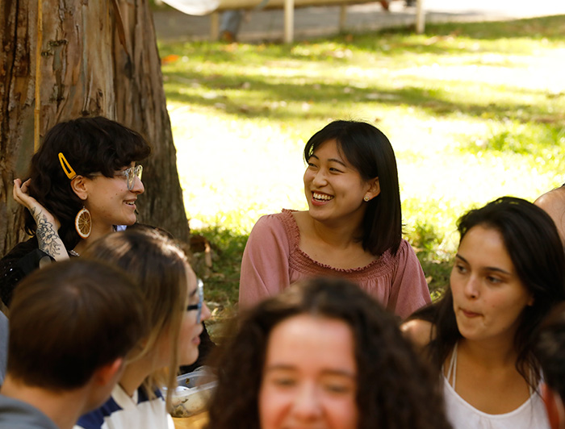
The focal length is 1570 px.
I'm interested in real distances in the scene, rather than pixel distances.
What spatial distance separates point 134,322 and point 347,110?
1365 centimetres

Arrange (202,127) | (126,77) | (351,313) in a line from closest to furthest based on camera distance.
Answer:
(351,313)
(126,77)
(202,127)

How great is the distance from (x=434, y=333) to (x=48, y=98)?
2944 millimetres

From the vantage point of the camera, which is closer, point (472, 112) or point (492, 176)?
point (492, 176)

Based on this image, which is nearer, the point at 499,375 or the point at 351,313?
the point at 351,313

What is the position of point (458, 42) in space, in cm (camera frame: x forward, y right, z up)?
(2661, 298, 292)

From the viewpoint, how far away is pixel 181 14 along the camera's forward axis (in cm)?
3444

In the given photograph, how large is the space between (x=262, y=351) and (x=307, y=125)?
1296cm

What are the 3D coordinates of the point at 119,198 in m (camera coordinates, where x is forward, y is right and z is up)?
(6.62, -0.69, 0.07)

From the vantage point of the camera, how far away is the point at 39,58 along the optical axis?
7.36 m

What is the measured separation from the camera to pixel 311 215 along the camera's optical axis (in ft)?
22.9

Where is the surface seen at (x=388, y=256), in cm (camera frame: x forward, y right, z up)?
(712, 48, -19)

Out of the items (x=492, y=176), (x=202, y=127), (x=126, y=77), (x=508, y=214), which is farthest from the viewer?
(x=202, y=127)

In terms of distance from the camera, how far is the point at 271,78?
68.3 ft

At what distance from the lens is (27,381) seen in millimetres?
3727

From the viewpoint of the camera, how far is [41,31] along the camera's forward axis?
288 inches

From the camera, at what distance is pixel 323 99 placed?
18562mm

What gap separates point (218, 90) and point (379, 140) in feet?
40.7

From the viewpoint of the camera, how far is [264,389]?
3250 millimetres

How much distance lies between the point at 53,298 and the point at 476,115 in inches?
545

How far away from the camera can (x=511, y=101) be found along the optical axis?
1858 centimetres

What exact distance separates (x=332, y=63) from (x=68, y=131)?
1722 centimetres

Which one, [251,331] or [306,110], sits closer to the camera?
[251,331]
